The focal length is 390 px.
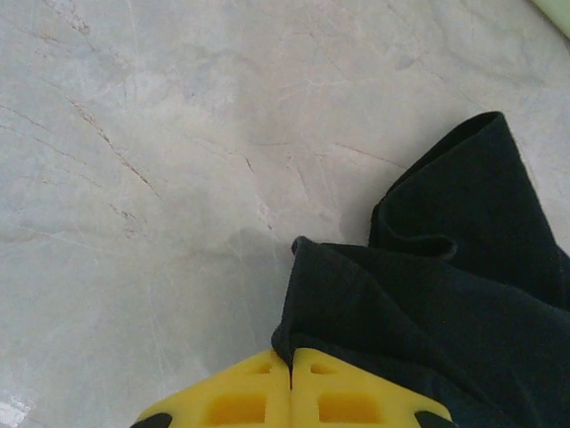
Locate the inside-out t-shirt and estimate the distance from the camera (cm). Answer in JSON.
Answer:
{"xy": [452, 301], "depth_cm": 17.6}

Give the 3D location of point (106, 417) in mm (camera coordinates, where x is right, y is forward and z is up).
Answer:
(-68, 144, -77)

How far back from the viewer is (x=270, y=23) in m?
0.16

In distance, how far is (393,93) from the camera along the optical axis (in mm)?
179

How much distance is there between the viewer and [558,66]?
208 millimetres

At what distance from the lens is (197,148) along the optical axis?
154 millimetres

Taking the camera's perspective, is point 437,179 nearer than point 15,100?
No

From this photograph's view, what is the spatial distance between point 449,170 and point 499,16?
0.286 ft

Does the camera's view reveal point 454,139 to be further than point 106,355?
Yes

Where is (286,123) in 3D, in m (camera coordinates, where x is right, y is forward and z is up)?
(0.001, 0.165, 0.038)

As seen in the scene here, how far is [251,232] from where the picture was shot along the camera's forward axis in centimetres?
16.0

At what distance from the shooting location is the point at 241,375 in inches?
2.96

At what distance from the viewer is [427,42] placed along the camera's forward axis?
0.18 m

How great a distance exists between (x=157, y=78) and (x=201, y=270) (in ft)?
0.25

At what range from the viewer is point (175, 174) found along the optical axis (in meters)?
0.15

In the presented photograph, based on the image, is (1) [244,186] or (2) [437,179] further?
(2) [437,179]

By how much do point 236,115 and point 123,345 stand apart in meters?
0.10

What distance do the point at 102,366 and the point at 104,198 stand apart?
0.06 metres
